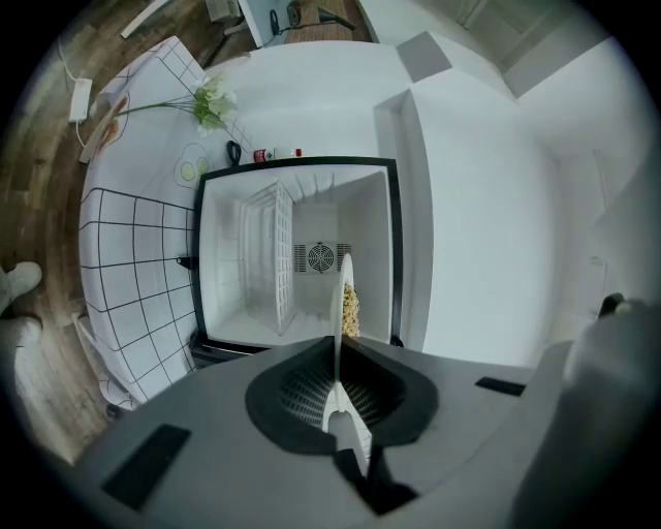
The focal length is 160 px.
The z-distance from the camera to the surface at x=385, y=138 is 23.6 in.
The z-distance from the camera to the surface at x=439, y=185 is 18.9 in.
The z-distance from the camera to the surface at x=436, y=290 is 20.4 in.
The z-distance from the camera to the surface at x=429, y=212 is 20.3 in.
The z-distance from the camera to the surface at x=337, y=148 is 23.6 in.
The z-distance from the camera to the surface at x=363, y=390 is 3.0 in.
